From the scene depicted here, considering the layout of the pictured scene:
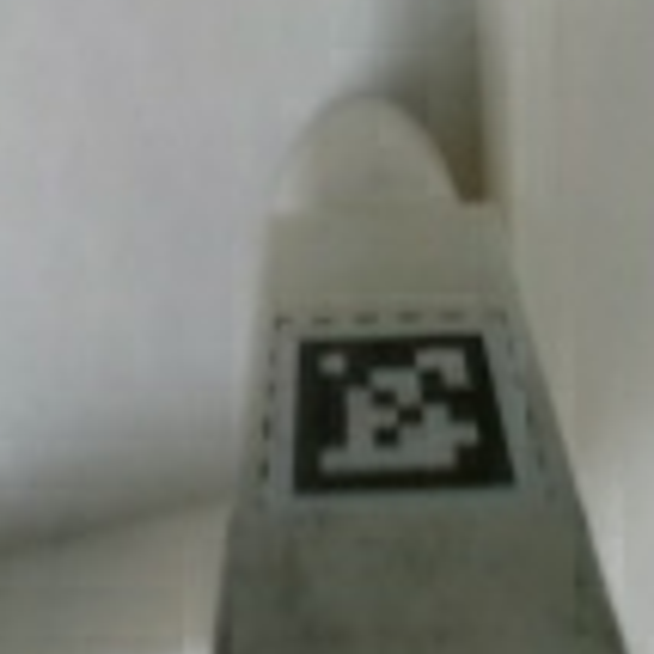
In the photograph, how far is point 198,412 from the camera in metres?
0.161

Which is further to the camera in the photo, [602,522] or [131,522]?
[131,522]

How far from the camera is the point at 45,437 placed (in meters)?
0.161

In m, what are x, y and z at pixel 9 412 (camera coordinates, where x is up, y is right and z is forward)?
(-0.008, -0.052, 0.160)

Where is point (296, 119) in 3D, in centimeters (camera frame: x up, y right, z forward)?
(1.9, -0.5, 15.2)

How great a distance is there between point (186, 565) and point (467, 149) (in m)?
0.060

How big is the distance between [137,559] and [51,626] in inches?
1.05

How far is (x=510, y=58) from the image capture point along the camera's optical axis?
5.22 inches

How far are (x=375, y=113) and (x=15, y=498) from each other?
7.1 cm

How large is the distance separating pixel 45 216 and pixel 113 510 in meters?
0.030

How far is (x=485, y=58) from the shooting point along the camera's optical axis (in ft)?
0.481

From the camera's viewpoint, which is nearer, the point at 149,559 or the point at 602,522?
the point at 602,522

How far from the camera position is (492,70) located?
144 millimetres

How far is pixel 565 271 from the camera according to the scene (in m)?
0.131

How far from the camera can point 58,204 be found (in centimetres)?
15.4

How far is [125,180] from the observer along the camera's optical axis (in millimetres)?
153

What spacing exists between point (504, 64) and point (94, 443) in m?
0.076

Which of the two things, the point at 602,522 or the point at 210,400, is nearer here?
the point at 602,522

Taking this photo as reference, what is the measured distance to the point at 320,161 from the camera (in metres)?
0.144

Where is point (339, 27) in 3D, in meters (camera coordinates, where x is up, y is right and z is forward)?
(0.026, 0.002, 0.149)
